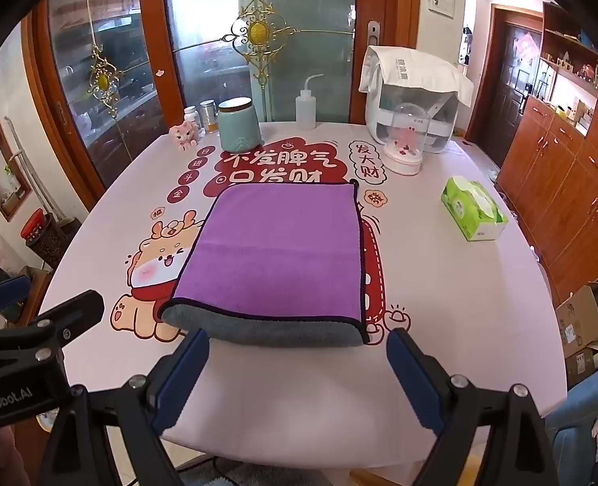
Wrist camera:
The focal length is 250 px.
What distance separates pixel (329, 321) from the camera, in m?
Pixel (329, 321) sits about 0.30 meters away.
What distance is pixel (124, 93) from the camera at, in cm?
It's roughly 124 centimeters from the lens.
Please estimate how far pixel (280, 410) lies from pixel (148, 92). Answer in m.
approx 2.35 meters
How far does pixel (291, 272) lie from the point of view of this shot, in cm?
Maybe 37 centimeters.
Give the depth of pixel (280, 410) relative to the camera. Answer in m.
Pixel (280, 410) sits about 0.24 meters away.
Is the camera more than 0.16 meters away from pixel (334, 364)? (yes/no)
yes
